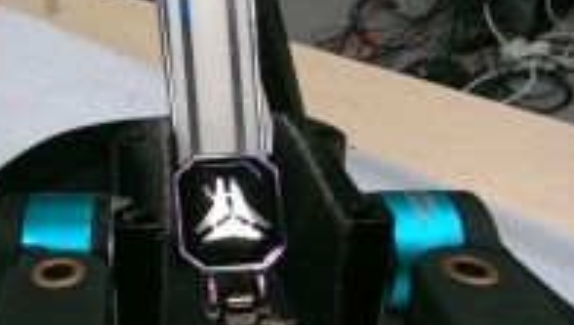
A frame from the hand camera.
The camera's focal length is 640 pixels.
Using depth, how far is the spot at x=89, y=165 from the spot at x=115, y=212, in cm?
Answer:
distance from the spot at x=89, y=165 to the spot at x=115, y=212 is roughly 27.1cm
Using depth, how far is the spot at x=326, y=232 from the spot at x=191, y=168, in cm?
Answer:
distance from the spot at x=326, y=232 to the spot at x=191, y=168 is roughly 2.3cm
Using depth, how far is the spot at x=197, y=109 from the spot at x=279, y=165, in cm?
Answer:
distance from the spot at x=197, y=109 to the spot at x=279, y=165 is roughly 1.6cm
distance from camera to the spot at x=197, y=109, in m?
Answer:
The spot at x=197, y=109 appears at a camera distance of 0.098m.
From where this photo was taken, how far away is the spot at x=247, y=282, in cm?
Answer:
The z-distance from the camera to the spot at x=247, y=282 is 9.4cm.
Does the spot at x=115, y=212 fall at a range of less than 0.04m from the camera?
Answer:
no
